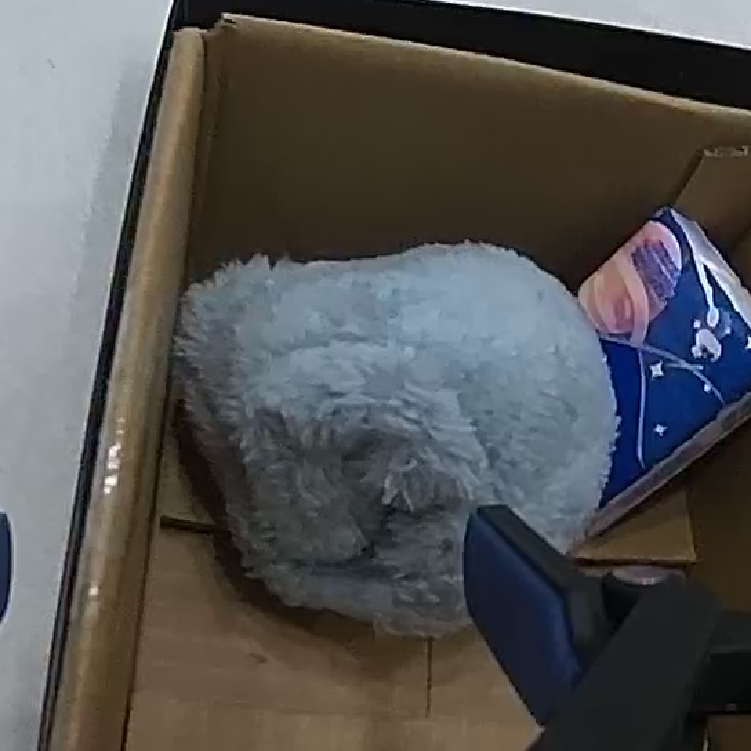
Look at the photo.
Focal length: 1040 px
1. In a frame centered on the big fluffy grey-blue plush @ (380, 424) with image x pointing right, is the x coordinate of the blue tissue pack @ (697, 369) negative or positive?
positive
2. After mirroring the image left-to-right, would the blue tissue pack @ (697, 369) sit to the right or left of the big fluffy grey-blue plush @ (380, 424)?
left
